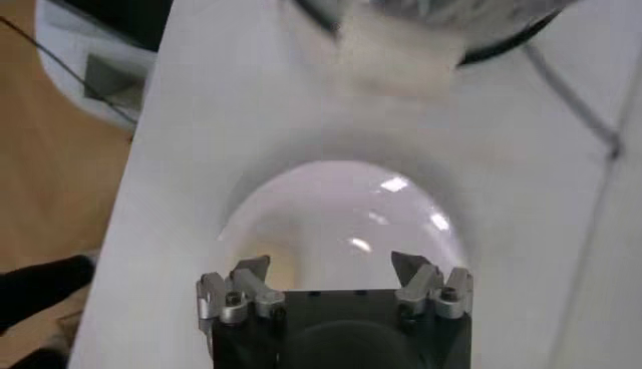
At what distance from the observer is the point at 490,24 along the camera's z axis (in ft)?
0.672

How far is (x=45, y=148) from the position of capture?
45.82 inches

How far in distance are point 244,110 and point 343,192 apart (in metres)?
0.162

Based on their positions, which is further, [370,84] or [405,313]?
[370,84]

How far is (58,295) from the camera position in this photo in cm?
89.3

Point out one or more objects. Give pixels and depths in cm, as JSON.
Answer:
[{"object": "plate", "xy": [341, 217], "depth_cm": 41.5}]

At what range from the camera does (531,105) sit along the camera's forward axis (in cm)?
42.6

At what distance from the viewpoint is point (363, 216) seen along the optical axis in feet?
1.362

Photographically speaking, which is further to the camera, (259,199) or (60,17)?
(60,17)

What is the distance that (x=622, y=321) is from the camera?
43.3 centimetres

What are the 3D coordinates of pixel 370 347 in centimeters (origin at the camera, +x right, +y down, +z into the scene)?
(1.8, 5.8, 12.2)

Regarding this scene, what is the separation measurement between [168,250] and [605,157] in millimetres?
578

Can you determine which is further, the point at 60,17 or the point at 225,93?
the point at 60,17

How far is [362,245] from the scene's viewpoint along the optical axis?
1.374 ft

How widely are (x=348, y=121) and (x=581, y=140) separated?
0.307 metres

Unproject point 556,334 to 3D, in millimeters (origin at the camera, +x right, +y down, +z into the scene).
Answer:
(306, 189, 429)

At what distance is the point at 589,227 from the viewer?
16.90 inches

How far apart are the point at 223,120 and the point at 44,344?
1188 mm
